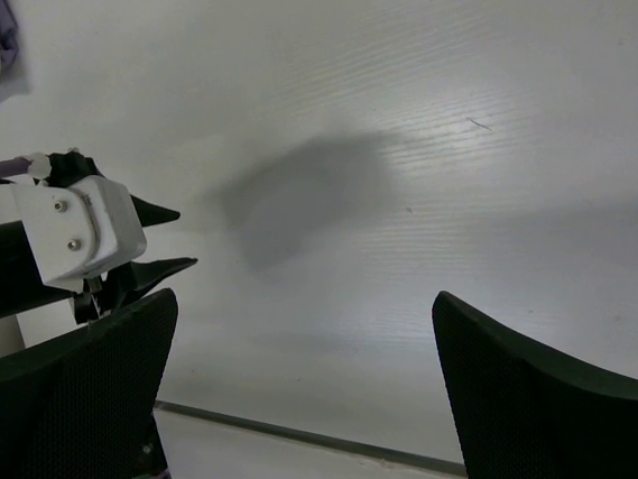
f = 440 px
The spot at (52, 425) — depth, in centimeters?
8.1cm from the camera.
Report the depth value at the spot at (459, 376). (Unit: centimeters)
Looks like 12.0cm.
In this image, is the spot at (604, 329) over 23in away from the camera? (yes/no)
no
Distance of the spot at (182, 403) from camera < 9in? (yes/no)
no
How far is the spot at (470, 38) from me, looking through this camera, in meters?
The spot at (470, 38) sits about 0.266m away.
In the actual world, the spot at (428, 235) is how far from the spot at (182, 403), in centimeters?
roughly 35.9cm
